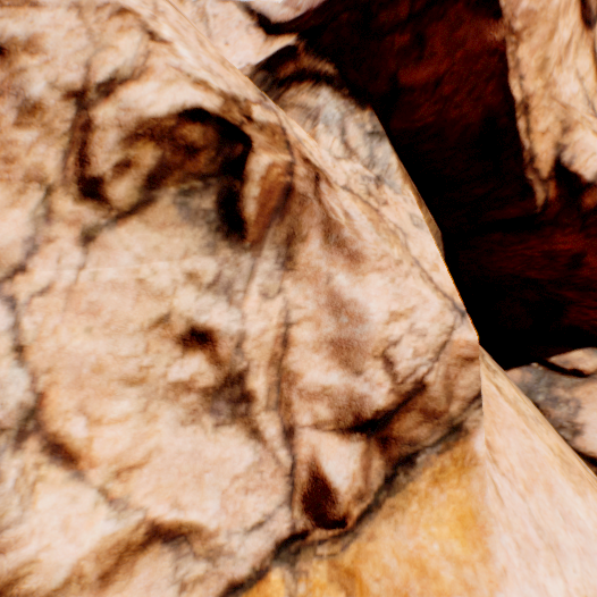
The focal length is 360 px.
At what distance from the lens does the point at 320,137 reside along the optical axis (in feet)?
18.5

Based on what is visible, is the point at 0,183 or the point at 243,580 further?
the point at 243,580

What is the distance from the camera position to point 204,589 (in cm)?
445

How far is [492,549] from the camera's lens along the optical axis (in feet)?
13.5

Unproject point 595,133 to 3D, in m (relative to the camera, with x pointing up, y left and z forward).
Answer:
(2.75, -4.95, 5.81)

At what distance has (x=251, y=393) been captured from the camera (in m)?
4.48

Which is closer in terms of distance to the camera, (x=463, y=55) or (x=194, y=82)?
(x=194, y=82)

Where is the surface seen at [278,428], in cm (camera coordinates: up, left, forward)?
(-163, 24, 453)

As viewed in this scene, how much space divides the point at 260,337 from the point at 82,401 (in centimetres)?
200

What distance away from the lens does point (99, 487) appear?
3885 mm

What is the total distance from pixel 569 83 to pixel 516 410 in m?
5.57

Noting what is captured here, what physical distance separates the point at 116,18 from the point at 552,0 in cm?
567

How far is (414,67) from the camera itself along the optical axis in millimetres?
5466

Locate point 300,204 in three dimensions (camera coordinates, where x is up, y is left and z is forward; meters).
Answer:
(1.13, -0.03, 4.43)

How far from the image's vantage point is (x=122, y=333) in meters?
4.24

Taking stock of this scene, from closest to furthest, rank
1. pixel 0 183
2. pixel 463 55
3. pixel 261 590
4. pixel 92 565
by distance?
pixel 92 565
pixel 0 183
pixel 261 590
pixel 463 55

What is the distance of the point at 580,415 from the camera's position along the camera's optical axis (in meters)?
7.41

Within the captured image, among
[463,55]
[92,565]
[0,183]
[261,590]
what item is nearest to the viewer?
[92,565]

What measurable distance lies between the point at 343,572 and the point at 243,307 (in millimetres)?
3483

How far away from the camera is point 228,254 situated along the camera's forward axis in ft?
14.7

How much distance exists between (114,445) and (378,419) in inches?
122

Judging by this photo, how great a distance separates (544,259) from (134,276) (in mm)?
7007

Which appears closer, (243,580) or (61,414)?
(61,414)
